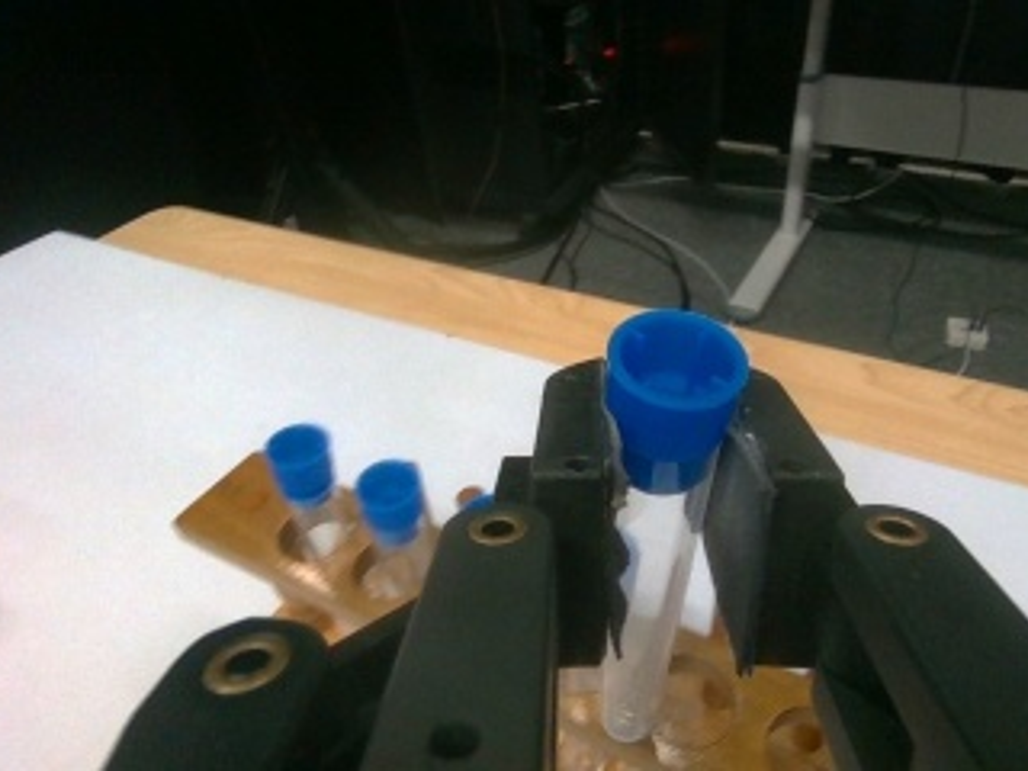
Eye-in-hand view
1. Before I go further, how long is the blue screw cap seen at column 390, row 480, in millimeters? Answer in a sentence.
Tip to tip, the blue screw cap seen at column 390, row 480 measures about 22 millimeters.
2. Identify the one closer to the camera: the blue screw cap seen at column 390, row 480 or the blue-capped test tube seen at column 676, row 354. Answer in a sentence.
Of the blue screw cap seen at column 390, row 480 and the blue-capped test tube seen at column 676, row 354, the shallower in depth is the blue-capped test tube.
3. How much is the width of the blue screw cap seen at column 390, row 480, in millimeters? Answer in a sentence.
A gripper closing on the blue screw cap seen at column 390, row 480 needs an opening of about 15 millimeters.
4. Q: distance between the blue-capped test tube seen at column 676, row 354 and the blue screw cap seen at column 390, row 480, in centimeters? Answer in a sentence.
The blue-capped test tube seen at column 676, row 354 and the blue screw cap seen at column 390, row 480 are 11.9 centimeters apart.
